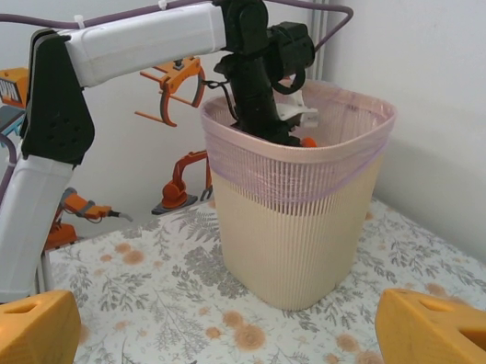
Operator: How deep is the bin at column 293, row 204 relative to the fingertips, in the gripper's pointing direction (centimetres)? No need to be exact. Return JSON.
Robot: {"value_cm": 33}
